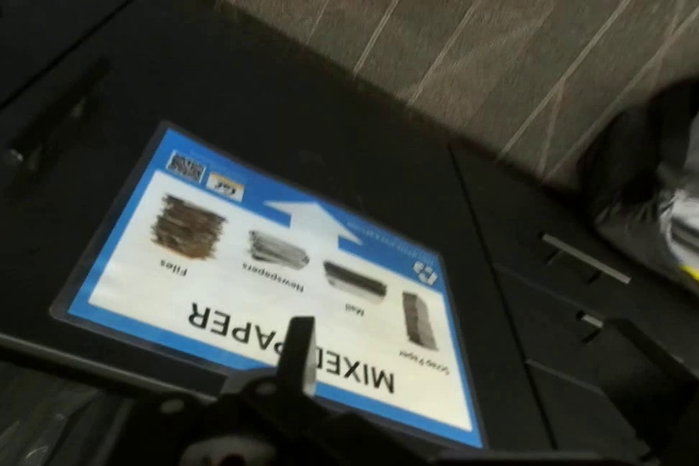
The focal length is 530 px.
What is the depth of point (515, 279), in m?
0.585
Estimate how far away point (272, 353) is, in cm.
32.6
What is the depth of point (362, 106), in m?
0.715
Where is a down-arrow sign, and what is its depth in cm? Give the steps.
Location: (281, 288)
Endpoints: (116, 219), (458, 337)
Size in the image = sqrt((458 - 116)**2 + (337 - 219)**2) = 362 px
Actual size ~ 27.6 cm
Distance = focal length * actual size / size in the image = 530 * 27.6 / 362 = 40.4 cm
